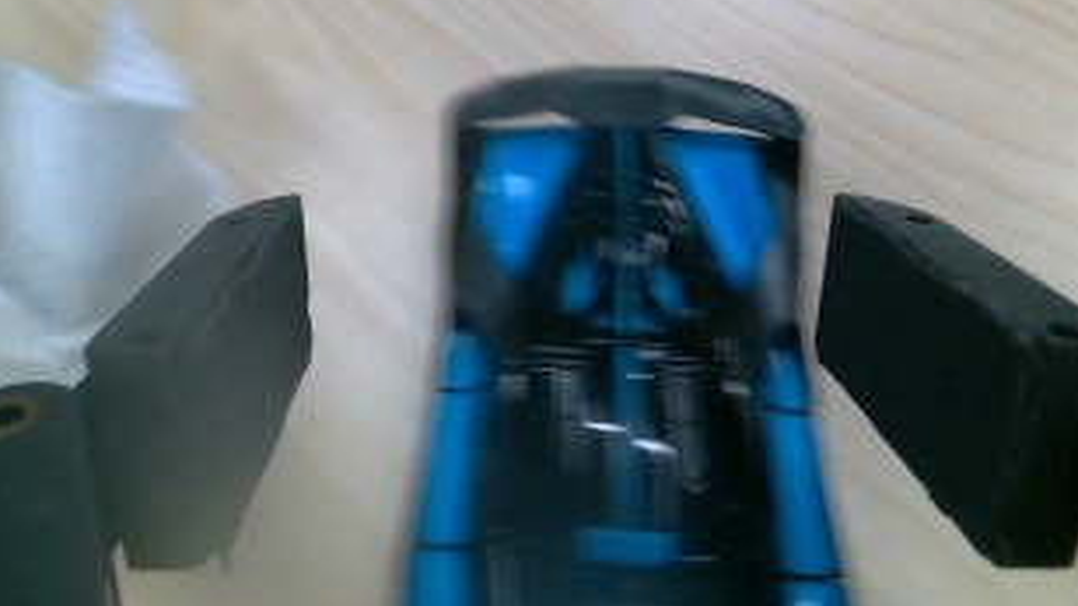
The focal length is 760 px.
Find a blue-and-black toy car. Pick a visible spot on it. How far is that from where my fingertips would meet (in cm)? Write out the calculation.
Where the fingertips would meet: at (559, 239), depth ≈ 11.2 cm
Blue-and-black toy car: at (621, 499), depth ≈ 10.9 cm
Ahead = object depth − fingertip depth = 10.9 − 11.2 = -0.3 cm
Right of the fingertips ≈ 0.9 cm
Down from the fingertips ≈ 3.7 cm
Straight-line distance = √(ahead² + right² + down²) = √((-0.3)² + 0.9² + 3.7²) = 3.8 cm
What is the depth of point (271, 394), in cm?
8.7
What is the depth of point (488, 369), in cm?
12.4
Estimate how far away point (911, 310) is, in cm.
8.2
